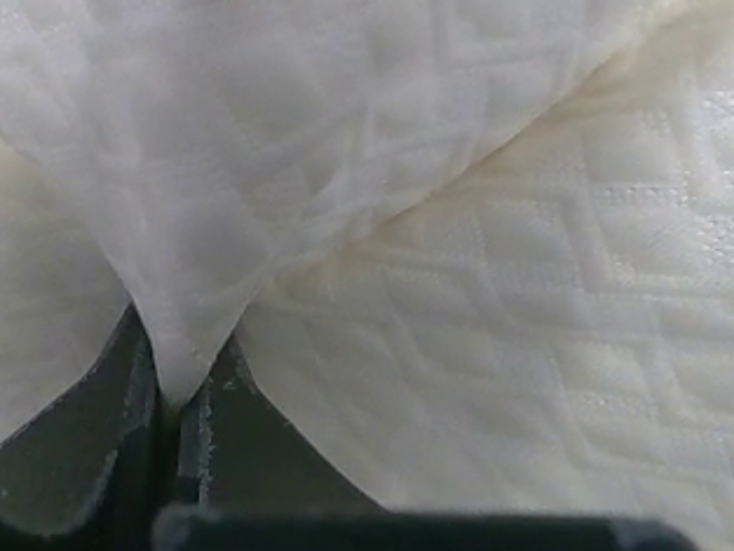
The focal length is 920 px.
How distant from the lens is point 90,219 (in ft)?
0.430

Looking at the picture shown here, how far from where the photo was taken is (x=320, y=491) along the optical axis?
0.035 m

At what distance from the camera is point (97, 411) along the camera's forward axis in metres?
0.097

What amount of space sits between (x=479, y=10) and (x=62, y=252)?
2.82 inches

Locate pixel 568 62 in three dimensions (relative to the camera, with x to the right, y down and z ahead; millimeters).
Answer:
(28, -31, 135)

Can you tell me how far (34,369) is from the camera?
14.6cm

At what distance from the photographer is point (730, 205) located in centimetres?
13.9

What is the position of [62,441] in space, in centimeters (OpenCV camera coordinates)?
(-3.0, 1.7, 8.8)

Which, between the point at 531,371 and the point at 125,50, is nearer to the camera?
the point at 125,50

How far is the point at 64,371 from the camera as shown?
14.6 cm

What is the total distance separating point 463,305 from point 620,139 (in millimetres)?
34

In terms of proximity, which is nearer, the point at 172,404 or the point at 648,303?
the point at 172,404

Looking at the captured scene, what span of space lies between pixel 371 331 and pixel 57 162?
5.6 centimetres

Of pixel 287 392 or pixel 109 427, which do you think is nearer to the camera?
pixel 109 427

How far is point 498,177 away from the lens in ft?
0.464

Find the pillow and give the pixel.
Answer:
(416, 5)

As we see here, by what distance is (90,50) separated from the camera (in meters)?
0.120

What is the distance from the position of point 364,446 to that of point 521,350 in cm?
3.0
